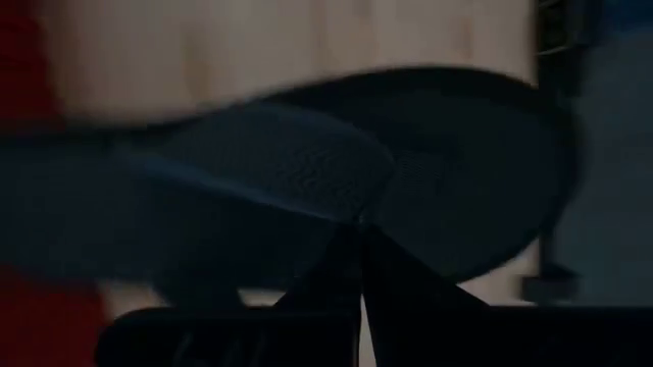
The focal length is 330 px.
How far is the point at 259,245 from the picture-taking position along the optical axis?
0.465ft

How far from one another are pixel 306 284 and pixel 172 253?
0.360ft

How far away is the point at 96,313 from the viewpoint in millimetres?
366

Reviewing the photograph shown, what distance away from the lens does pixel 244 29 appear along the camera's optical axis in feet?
1.046

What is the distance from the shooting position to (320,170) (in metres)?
0.115

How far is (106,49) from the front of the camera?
31.9 cm

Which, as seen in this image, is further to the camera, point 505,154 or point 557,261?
point 557,261

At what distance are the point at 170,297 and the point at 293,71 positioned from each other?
9.41 inches

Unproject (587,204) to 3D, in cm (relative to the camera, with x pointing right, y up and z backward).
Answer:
(27.5, -1.9, -34.8)

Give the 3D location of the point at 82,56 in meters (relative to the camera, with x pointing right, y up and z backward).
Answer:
(-0.241, 0.128, -0.320)

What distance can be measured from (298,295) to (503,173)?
0.374ft

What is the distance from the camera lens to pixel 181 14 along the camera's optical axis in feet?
1.036

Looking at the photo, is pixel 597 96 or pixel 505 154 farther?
pixel 597 96

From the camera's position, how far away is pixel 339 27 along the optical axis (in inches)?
12.60

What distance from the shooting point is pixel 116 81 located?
0.324 metres

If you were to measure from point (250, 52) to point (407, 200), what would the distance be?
256 millimetres

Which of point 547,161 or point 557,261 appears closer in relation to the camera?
point 547,161

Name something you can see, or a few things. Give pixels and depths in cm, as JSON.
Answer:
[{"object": "ribbed footbed", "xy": [307, 173], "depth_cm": 11.6}]
